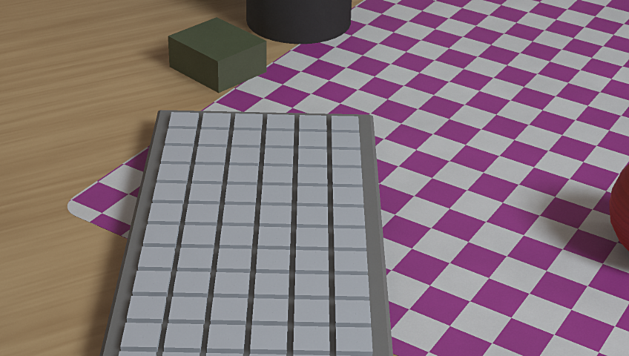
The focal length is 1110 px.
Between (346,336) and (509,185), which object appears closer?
(346,336)

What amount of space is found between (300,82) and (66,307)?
0.256m

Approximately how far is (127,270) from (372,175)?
0.497ft

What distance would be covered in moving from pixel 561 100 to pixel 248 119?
0.209 m

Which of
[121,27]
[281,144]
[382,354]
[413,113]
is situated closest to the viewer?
[382,354]

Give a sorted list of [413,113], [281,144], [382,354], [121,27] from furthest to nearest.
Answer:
1. [121,27]
2. [413,113]
3. [281,144]
4. [382,354]

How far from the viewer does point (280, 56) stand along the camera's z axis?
0.762 metres

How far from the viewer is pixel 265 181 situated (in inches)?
23.71

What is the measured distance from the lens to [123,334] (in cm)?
49.6

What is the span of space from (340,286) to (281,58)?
0.269 m

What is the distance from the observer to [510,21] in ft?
2.683

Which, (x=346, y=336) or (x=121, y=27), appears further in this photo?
(x=121, y=27)

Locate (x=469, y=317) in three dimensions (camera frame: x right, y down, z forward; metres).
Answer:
(0.075, 0.067, 0.538)

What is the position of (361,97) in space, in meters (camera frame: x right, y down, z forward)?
(0.030, -0.052, 0.717)

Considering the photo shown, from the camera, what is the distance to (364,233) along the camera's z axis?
56.5 cm

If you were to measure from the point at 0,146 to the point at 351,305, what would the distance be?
259 mm

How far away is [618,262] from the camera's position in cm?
57.8

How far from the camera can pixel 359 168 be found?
0.615 metres

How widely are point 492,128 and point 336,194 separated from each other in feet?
0.467

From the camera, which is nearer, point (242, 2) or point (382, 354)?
point (382, 354)

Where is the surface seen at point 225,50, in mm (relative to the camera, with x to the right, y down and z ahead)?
(-57, -82, 718)

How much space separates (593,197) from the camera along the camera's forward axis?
2.058 ft

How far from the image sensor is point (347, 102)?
0.711 meters
